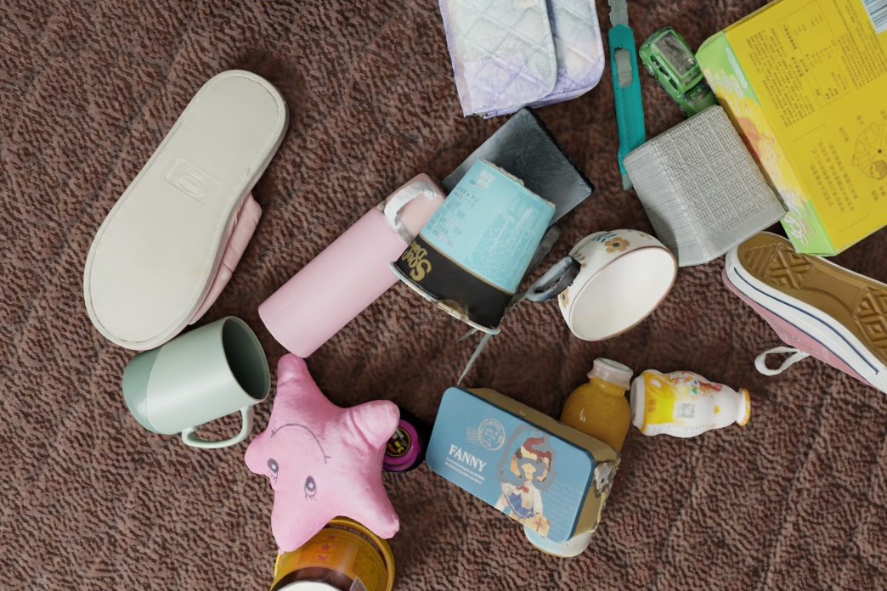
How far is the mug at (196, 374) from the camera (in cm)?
71.9
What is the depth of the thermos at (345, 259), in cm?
70.6
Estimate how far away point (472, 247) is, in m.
0.605
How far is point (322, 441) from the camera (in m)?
0.681
